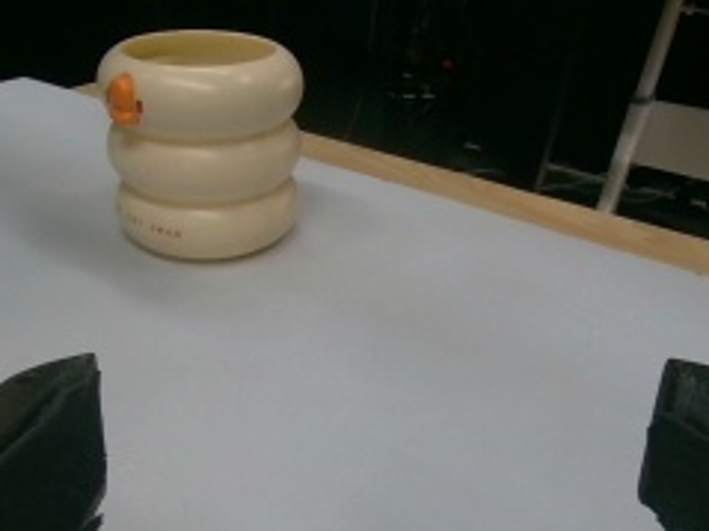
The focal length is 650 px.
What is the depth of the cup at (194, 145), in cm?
32.8
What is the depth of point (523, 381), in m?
0.276
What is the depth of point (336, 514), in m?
0.217
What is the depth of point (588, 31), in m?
1.475
